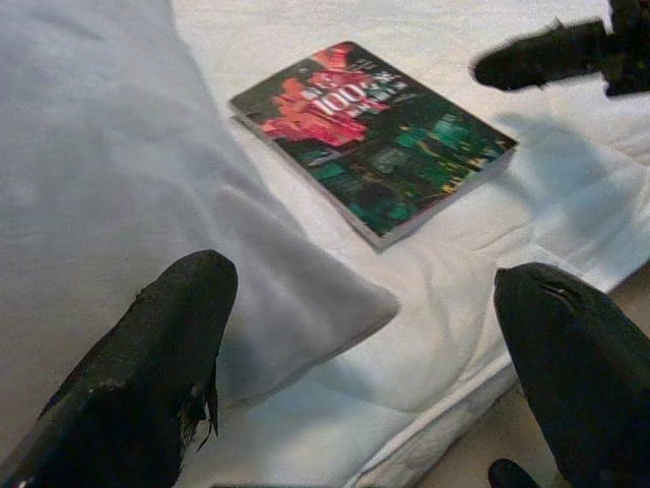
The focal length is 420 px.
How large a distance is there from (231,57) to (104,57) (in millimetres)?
287

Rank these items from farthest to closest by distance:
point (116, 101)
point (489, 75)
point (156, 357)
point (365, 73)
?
point (365, 73), point (489, 75), point (116, 101), point (156, 357)

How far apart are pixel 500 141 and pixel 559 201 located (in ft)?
0.230

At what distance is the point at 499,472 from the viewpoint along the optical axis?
76.3 cm

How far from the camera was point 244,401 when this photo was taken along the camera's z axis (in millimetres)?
164

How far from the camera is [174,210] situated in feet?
0.505

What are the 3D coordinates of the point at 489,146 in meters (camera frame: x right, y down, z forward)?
(0.129, -0.079, 0.329)

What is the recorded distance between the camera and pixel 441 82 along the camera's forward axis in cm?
40.4

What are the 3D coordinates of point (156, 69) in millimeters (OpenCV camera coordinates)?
(-88, -91, 213)

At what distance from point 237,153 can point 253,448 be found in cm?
16.4

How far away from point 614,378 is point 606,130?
1.295ft

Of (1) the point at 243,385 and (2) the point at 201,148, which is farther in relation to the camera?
(2) the point at 201,148

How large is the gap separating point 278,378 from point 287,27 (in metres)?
0.449

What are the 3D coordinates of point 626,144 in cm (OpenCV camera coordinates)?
(27.1, -9.2, 37.4)

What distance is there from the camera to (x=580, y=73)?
0.265 meters

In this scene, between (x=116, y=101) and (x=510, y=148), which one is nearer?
(x=116, y=101)

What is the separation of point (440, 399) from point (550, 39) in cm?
24.8

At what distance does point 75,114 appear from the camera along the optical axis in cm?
15.8

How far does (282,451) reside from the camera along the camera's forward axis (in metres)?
0.240

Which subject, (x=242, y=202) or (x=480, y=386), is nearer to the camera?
(x=242, y=202)

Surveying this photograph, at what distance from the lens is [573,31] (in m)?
0.255

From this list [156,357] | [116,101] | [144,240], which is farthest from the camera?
[116,101]

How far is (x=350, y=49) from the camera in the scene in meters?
0.414
